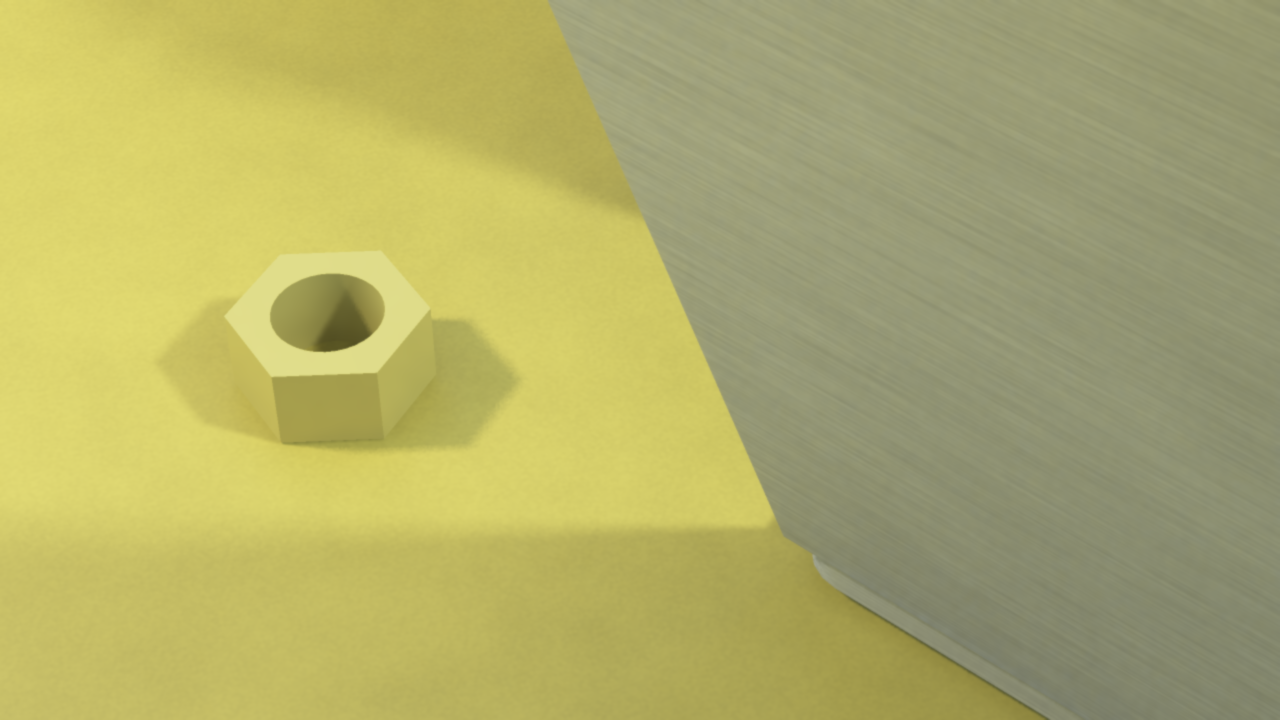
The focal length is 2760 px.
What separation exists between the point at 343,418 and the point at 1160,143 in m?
0.201

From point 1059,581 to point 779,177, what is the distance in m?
0.070

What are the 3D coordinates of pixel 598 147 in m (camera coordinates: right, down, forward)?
(-0.007, -0.034, 0.443)

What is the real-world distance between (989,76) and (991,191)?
0.020m

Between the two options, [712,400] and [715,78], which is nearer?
[715,78]

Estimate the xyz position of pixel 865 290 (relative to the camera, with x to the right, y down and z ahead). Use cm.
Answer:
(2.3, -0.7, 27.8)

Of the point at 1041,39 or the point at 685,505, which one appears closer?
the point at 1041,39

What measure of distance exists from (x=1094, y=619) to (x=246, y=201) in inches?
6.85

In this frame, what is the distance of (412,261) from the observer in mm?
424

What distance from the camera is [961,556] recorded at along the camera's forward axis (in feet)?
1.077

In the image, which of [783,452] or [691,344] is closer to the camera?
[783,452]

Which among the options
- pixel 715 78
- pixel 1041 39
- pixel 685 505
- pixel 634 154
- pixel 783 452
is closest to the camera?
pixel 1041 39

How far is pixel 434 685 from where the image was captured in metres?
0.364

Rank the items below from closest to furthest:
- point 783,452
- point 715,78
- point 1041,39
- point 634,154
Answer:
point 1041,39 < point 715,78 < point 634,154 < point 783,452

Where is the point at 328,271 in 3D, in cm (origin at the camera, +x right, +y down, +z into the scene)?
(-4.5, -1.3, 40.2)

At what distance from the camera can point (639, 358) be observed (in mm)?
408

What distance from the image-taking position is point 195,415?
15.78 inches

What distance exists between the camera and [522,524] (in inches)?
15.15

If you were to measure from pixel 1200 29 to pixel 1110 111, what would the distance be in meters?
0.019

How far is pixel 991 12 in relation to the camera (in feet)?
0.696

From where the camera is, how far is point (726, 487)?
389 millimetres

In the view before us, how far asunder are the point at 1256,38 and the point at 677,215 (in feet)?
0.371

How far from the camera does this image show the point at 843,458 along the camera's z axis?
1.074ft
